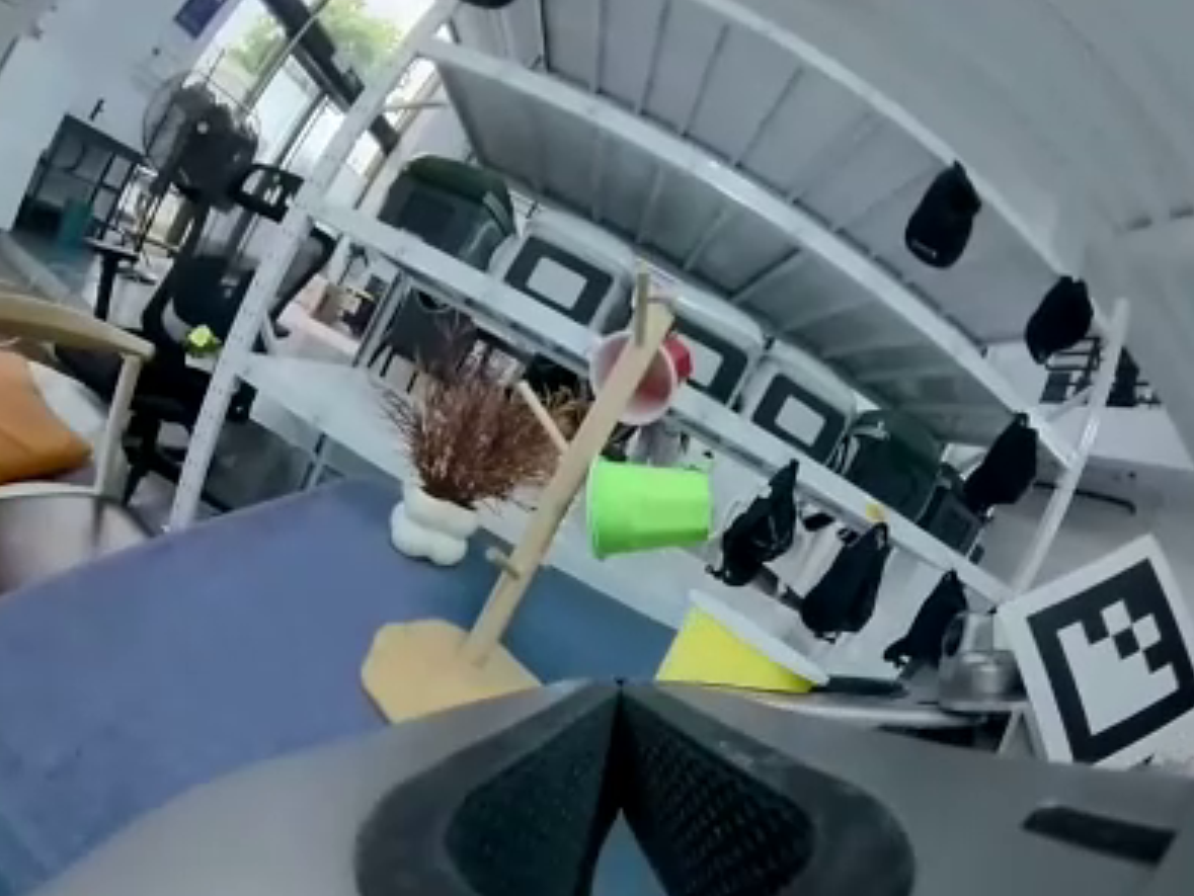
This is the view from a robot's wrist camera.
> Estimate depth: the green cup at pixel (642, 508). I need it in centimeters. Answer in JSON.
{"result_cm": 29.1}
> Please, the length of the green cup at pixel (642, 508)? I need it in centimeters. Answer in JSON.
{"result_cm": 7.8}
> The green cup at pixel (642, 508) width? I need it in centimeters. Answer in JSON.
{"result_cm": 5.4}
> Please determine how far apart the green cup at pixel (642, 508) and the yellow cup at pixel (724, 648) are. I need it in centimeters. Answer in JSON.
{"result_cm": 13.0}
